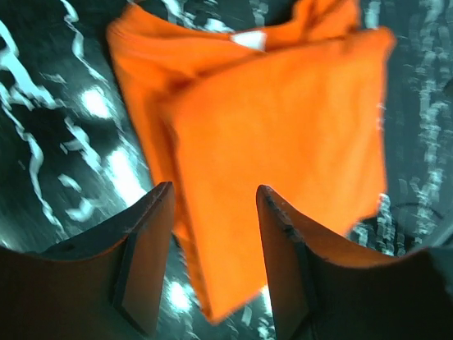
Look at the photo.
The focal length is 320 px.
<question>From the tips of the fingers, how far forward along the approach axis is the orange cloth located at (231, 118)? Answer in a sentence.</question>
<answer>Depth-wise, along the approach, the orange cloth located at (231, 118) lies in front of the fingers by 0.073 m.</answer>
